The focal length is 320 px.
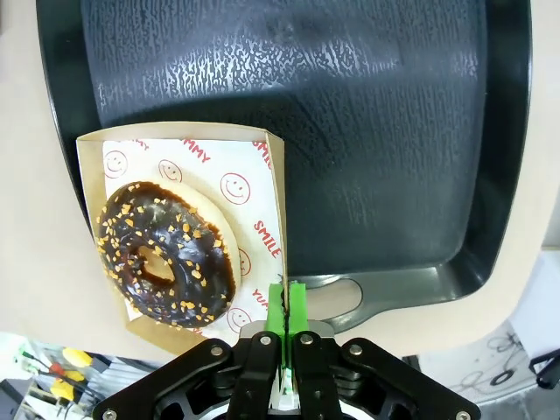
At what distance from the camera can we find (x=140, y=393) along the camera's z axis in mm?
74

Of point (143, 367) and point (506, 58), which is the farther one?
point (143, 367)

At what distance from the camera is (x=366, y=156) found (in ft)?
0.615

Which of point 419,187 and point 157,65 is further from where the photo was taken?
point 419,187

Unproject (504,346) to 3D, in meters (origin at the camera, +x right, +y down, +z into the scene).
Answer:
(1.528, 0.899, 1.700)

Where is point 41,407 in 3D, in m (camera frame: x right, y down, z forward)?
(-0.800, 0.627, 0.683)

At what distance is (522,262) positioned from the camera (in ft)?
0.772

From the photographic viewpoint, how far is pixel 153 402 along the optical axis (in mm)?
72

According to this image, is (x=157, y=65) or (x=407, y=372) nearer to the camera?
(x=407, y=372)

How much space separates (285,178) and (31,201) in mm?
219

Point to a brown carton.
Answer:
(280, 201)

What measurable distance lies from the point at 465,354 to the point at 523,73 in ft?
6.983

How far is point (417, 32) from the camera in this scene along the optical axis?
0.487 feet

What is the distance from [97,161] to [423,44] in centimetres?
19.8

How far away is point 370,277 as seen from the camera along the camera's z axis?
0.232 m

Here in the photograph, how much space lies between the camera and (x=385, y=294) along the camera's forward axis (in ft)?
0.739

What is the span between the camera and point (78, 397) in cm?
58.7

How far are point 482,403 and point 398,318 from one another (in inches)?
121.37
